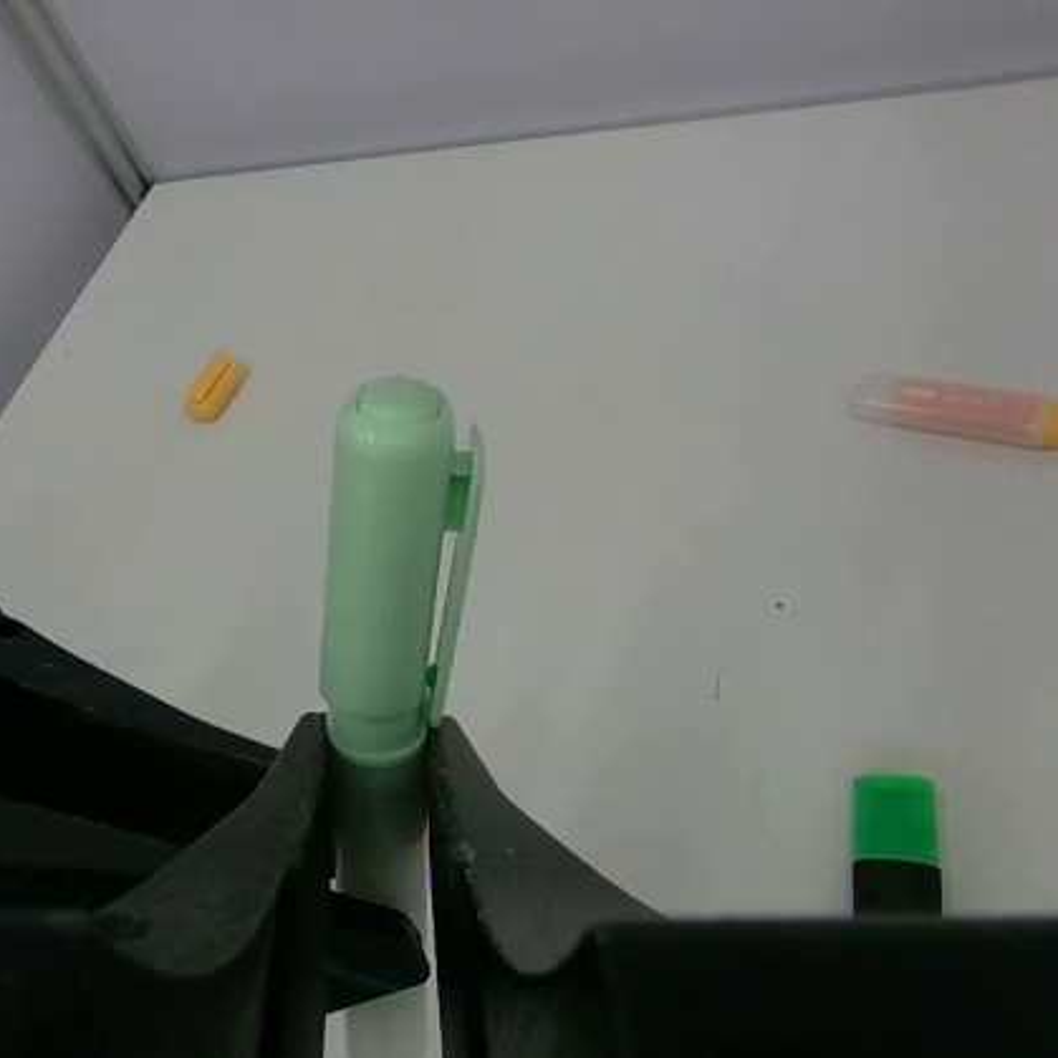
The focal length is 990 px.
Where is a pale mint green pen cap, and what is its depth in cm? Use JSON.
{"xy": [405, 486], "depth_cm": 11.3}
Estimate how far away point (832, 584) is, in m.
0.41
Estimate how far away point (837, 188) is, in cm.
54.4
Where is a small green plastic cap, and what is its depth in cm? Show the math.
Pixel: (897, 826)
Endpoints: (896, 776), (896, 859)
Size in the image = 859 − 776 = 83 px
Actual size ≈ 3.0 cm
Depth = focal length × actual size / size in the image = 990 × 3.0 / 83 = 35.8 cm
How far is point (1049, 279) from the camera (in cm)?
46.2
